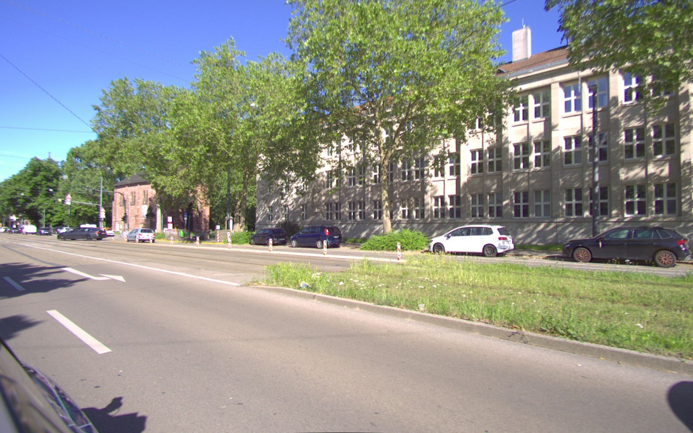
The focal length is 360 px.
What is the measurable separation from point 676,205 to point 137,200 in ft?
245

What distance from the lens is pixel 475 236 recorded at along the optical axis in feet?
59.5

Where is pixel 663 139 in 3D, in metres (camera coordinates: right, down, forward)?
(19.35, -4.44, 21.59)

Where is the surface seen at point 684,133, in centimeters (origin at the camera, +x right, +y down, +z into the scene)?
(1968, -456, 2062)

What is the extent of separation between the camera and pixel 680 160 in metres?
20.9

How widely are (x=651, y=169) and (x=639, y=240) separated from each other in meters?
11.4

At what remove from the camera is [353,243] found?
30263mm

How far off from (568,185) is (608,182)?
7.23ft

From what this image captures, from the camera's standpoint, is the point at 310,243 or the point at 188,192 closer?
the point at 310,243

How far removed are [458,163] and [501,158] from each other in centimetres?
504

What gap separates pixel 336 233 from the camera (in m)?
25.5

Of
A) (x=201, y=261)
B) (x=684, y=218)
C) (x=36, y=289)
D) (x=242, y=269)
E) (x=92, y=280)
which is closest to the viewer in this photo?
(x=36, y=289)

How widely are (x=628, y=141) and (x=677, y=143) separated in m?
5.92

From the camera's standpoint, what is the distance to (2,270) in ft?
37.7

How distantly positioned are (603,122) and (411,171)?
14365mm

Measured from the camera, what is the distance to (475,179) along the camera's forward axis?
1139 inches

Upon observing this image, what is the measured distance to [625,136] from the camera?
75.2 feet

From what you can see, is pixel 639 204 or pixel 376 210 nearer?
pixel 639 204

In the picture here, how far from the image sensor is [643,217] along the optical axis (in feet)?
71.1

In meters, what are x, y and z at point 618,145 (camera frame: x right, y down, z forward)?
(17.43, -4.27, 22.66)

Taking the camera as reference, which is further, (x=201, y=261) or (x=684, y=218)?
(x=684, y=218)

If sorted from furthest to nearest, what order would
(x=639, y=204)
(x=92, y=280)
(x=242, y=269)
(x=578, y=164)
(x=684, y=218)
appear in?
(x=639, y=204), (x=578, y=164), (x=684, y=218), (x=242, y=269), (x=92, y=280)

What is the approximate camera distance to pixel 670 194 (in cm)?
2547
